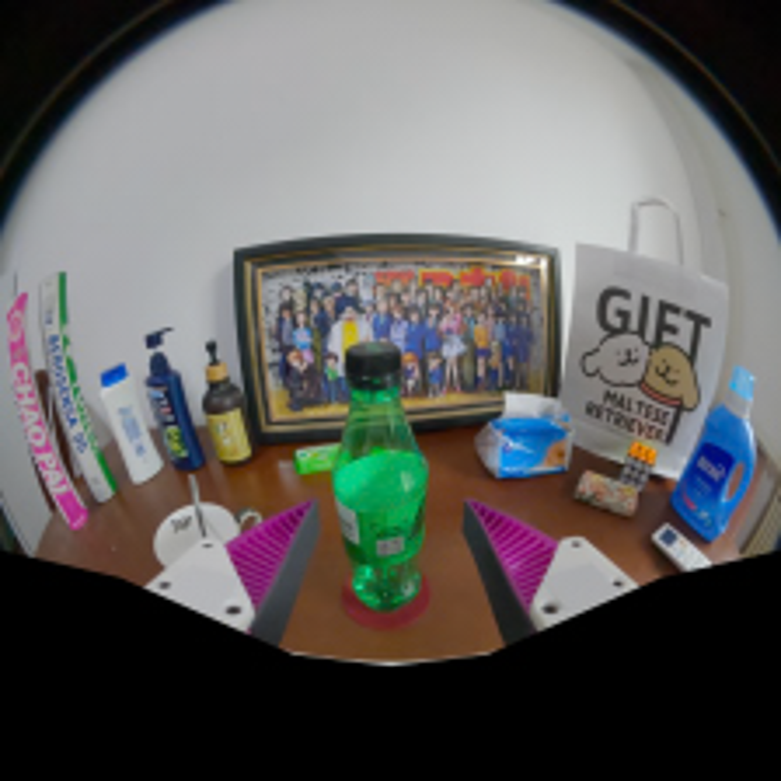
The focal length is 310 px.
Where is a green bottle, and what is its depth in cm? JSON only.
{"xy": [381, 475], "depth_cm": 17.0}
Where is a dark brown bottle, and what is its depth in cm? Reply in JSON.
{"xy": [224, 402], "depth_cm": 42.4}
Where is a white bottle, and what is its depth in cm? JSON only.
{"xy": [137, 455], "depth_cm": 37.7}
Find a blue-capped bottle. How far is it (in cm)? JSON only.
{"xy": [165, 385], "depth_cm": 37.9}
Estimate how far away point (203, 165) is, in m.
0.393
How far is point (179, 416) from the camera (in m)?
0.404
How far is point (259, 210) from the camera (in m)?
0.463
